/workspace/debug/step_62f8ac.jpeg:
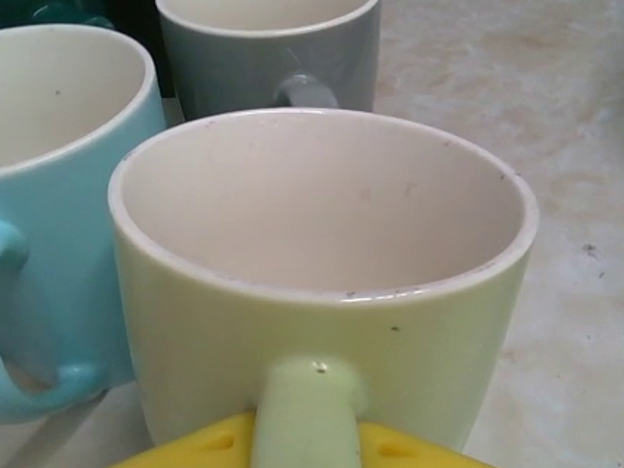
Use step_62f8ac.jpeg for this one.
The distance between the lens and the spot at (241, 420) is 3.4 inches.
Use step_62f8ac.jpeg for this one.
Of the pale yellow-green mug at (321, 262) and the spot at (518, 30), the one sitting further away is the spot at (518, 30).
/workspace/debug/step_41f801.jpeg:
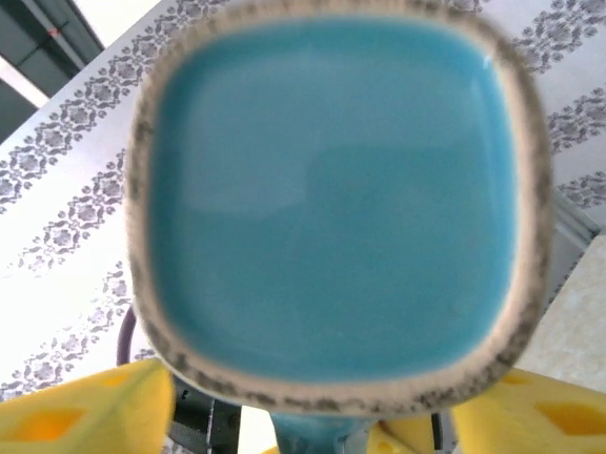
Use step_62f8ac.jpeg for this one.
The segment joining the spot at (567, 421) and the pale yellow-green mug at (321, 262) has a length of 4.0 inches.
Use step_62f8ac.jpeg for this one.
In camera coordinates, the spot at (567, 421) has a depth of 7.4 inches.
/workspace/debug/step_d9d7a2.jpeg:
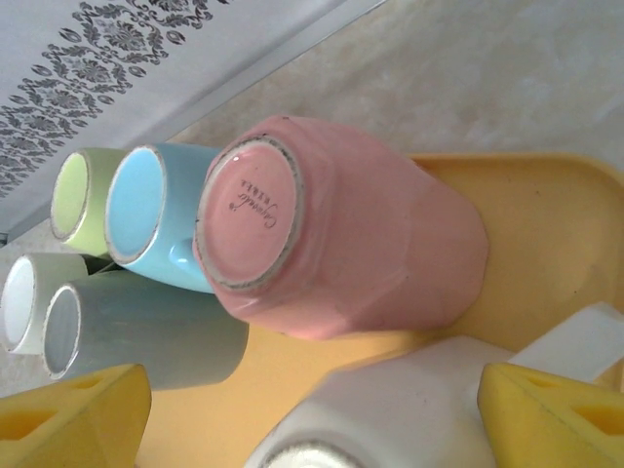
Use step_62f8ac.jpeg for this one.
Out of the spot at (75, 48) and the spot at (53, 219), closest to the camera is the spot at (53, 219).
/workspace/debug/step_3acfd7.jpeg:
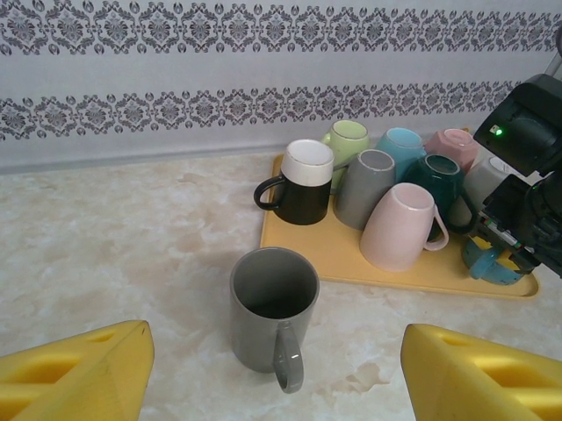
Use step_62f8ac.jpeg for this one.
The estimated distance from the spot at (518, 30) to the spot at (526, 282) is 9.9 inches.
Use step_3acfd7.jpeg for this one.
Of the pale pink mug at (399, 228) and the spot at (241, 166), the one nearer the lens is the pale pink mug at (399, 228).
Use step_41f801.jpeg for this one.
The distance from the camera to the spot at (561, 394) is 2.8 inches.
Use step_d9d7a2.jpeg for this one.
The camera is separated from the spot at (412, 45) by 8.7 inches.
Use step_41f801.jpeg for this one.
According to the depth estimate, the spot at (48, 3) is 92.8 inches from the camera.
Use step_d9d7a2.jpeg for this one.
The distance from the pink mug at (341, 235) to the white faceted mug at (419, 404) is 1.8 inches.
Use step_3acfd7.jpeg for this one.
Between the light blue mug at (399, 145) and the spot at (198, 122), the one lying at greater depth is the spot at (198, 122).
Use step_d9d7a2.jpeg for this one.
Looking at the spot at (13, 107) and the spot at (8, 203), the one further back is the spot at (8, 203).
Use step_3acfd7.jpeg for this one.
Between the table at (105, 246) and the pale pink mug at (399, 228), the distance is 15.1 inches.
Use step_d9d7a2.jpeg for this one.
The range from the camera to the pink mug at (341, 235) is 4.0 inches.
